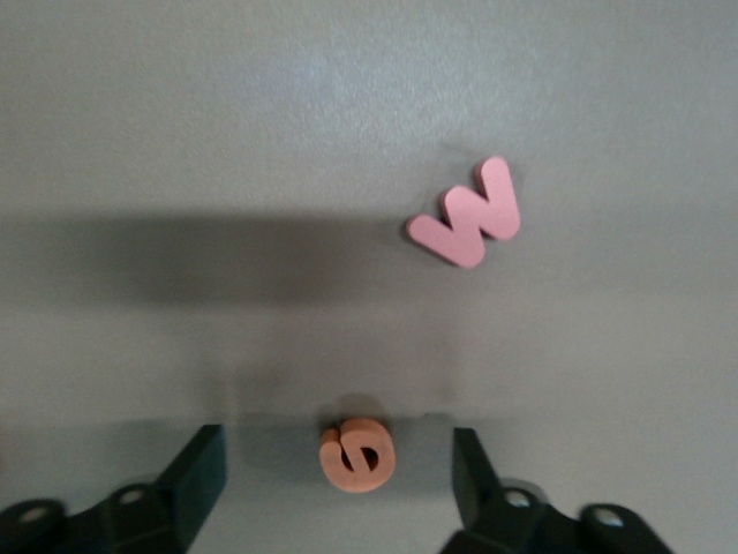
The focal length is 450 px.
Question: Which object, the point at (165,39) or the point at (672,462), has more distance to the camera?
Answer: the point at (672,462)

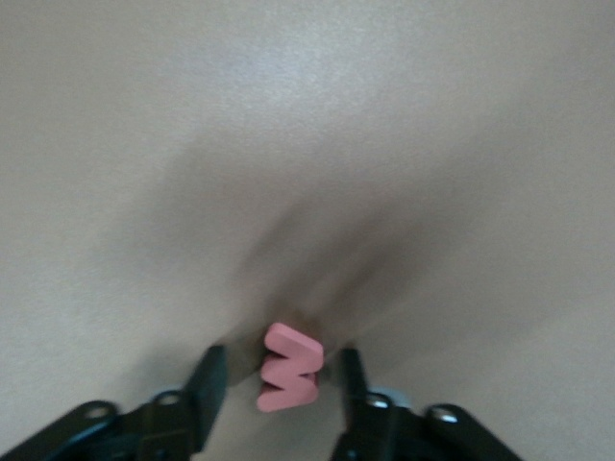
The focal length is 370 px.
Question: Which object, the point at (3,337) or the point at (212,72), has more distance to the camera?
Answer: the point at (3,337)

